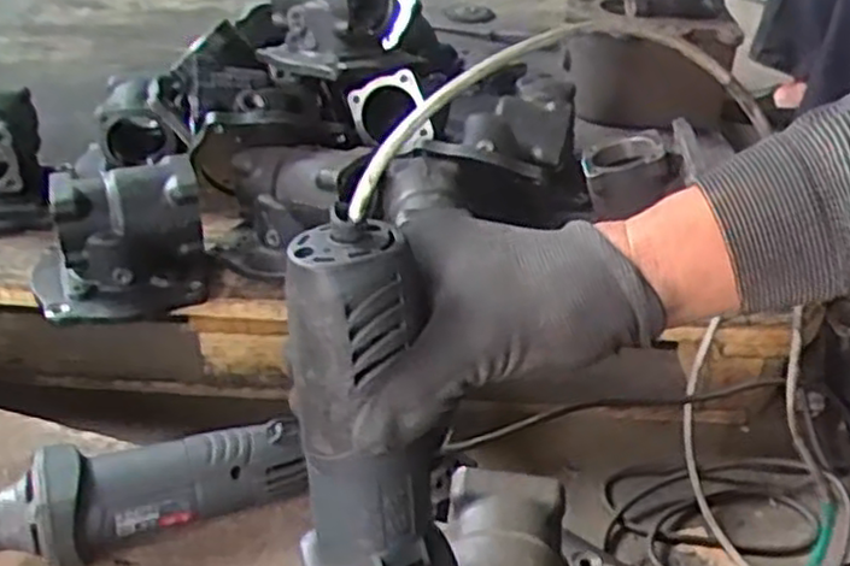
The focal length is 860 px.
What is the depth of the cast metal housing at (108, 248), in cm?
78.0
